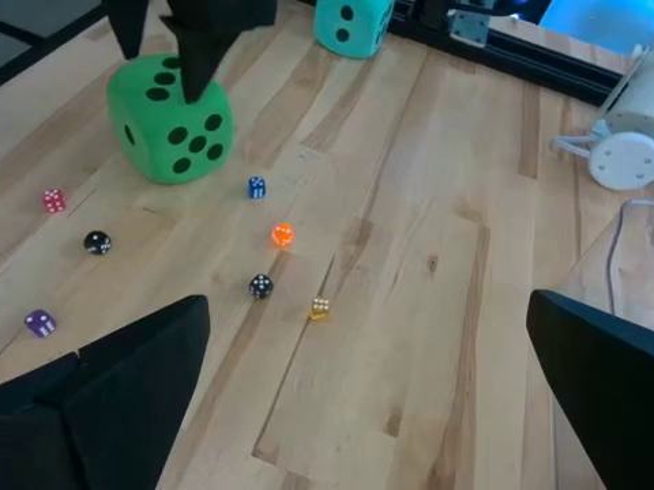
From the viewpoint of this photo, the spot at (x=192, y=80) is 32 centimetres away.
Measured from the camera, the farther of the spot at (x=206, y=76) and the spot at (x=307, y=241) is the spot at (x=307, y=241).
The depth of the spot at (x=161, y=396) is 8 centimetres.
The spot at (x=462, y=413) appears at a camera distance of 32 centimetres.
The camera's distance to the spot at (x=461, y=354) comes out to 34 centimetres.
